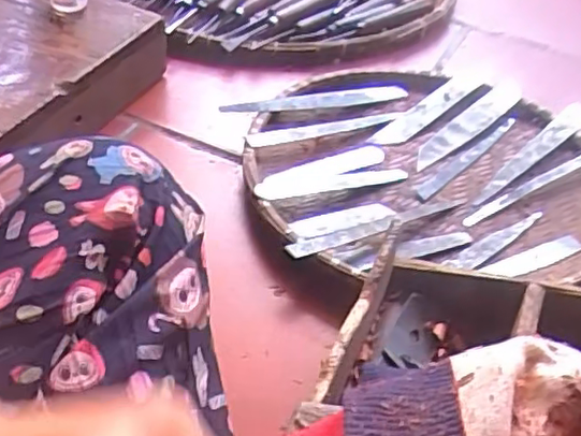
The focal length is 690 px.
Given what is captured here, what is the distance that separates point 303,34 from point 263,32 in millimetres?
47

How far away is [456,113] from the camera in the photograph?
701mm

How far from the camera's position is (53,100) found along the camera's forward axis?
23.18 inches

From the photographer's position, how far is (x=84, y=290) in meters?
0.366

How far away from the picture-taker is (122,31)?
661mm

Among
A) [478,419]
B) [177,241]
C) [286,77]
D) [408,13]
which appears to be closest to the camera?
[478,419]

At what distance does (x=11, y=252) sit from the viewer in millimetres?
371

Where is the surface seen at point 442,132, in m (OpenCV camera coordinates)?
(0.150, -0.084, 0.680)

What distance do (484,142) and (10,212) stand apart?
1.519ft

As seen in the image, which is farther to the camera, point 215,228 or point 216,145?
point 216,145

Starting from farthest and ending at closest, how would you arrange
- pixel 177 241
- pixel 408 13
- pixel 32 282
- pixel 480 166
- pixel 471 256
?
pixel 408 13 > pixel 480 166 > pixel 471 256 > pixel 177 241 > pixel 32 282

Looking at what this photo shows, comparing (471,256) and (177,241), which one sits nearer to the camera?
(177,241)

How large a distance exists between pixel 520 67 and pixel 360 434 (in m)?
0.585

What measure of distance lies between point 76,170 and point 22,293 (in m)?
0.092

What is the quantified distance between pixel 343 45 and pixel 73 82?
1.044ft

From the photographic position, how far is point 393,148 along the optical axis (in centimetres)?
67.0

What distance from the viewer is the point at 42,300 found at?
35.1cm

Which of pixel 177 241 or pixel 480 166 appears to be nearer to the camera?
pixel 177 241

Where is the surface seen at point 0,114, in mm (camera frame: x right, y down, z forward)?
(-238, -85, 560)

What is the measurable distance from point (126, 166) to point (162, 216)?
0.130ft

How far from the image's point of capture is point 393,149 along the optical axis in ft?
2.198

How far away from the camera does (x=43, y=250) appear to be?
37.4 cm

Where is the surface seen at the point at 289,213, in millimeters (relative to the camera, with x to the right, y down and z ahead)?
(-1, -4, 586)
